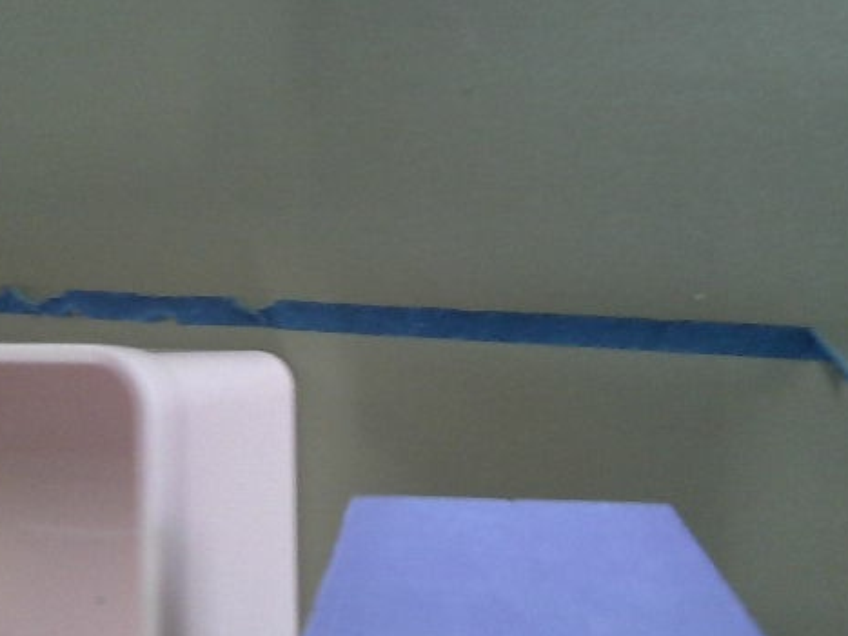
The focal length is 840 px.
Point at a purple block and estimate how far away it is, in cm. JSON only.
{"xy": [460, 602], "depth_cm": 10.5}
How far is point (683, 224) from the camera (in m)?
0.256
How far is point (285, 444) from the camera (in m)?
0.269
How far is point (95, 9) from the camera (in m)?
0.299
